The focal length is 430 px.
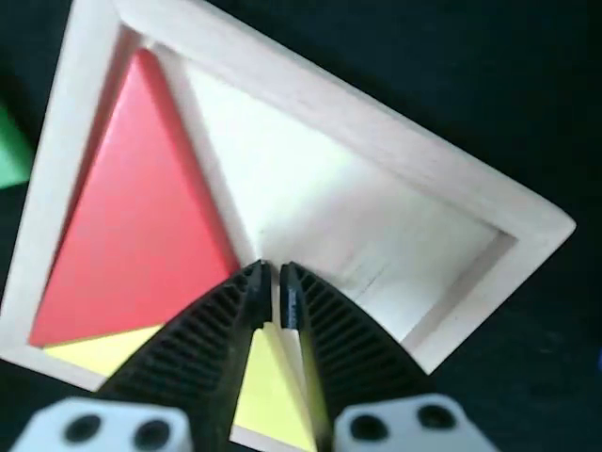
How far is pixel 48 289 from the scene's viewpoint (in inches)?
5.00

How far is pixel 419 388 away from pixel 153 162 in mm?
79

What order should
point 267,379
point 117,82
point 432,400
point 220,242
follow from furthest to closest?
point 267,379 > point 220,242 > point 117,82 > point 432,400

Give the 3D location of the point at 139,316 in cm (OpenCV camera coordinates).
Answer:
(-4.7, 3.0, 13.0)

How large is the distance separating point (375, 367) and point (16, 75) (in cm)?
10.6

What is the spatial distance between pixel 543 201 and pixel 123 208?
0.11 meters

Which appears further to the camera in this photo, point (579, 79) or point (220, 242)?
point (220, 242)

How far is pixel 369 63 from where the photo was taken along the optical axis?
0.10 metres

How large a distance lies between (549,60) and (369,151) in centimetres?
4.3

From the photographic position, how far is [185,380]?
3.44 inches

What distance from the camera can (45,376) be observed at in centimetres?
14.8

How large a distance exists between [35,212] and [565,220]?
138mm

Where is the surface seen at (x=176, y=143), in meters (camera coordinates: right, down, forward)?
(-0.029, -0.018, 0.104)

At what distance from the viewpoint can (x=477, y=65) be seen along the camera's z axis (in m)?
0.10

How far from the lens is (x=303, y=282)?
0.12 m

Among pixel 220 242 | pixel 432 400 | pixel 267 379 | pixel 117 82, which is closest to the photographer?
pixel 432 400

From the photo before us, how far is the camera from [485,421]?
0.503 ft

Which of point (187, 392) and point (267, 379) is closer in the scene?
point (187, 392)

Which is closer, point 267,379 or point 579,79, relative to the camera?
point 579,79

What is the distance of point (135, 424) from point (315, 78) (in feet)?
0.25

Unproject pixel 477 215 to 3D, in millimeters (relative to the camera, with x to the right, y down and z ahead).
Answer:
(47, -1, 110)

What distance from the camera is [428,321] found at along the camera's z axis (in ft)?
0.43

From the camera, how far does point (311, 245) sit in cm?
12.1
